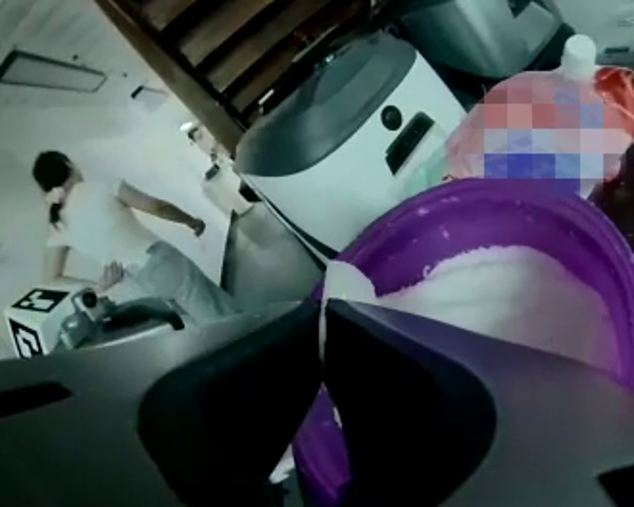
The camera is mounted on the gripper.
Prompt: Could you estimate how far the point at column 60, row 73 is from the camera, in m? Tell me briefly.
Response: Looking through the camera, the point at column 60, row 73 is about 1.341 m away.

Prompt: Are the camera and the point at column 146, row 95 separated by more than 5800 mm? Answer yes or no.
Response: No

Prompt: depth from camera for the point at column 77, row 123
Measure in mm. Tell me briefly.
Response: The point at column 77, row 123 appears at a camera distance of 2278 mm.

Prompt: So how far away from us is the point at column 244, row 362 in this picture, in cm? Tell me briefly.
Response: The point at column 244, row 362 appears at a camera distance of 8.1 cm.

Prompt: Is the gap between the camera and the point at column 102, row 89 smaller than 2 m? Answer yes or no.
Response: No

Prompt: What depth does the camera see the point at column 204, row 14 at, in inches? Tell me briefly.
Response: The camera is separated from the point at column 204, row 14 by 38.1 in.

